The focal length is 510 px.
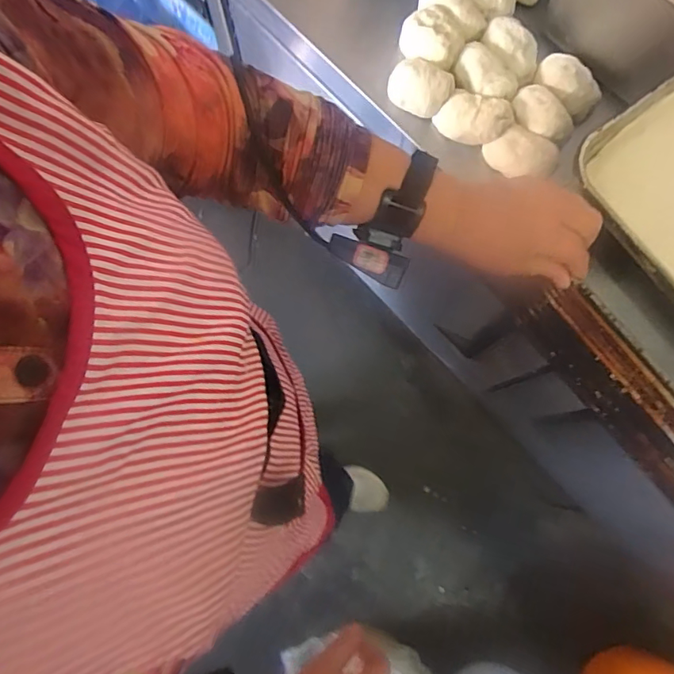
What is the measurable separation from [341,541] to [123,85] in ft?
3.901

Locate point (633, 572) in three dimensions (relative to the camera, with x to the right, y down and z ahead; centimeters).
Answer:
(68.2, 54.2, 116.3)

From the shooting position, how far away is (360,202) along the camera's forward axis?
15.54 inches

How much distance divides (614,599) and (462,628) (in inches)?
14.67

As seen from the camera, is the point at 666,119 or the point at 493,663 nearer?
the point at 666,119

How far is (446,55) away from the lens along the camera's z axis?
60.1cm

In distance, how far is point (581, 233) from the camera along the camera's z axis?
0.384m

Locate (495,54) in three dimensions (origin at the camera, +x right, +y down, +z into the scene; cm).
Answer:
(19.1, -34.1, 61.0)

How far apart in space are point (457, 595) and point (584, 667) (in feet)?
1.022

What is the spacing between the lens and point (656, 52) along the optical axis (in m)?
0.585

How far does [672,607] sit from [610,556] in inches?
5.79

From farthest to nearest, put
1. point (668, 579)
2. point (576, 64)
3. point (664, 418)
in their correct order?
point (668, 579)
point (576, 64)
point (664, 418)

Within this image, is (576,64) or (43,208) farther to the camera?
(576,64)

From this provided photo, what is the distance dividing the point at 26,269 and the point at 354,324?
1.193 meters

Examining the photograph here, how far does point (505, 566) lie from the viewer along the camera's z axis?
1.243 metres

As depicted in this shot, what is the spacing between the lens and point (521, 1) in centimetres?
65.6

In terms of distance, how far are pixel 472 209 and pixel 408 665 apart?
97.2 centimetres

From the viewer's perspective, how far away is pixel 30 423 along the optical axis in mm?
206

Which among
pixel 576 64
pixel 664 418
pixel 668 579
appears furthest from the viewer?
pixel 668 579

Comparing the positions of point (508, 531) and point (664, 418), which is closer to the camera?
point (664, 418)

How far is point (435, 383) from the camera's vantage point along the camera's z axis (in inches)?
52.49

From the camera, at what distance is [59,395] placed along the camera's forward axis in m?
0.214

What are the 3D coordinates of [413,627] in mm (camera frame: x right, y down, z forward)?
(198, 751, 1308)
